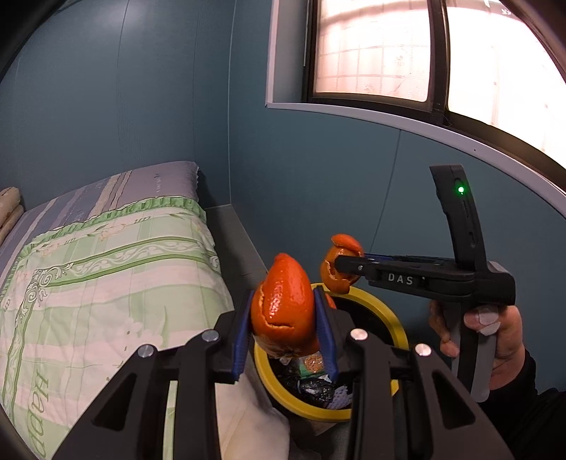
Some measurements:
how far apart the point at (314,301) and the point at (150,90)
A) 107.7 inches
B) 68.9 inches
B) 68.9 inches
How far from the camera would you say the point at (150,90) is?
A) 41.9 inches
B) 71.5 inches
A) 41.9 inches
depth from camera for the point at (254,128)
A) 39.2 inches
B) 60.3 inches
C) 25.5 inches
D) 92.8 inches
A) 39.2 inches
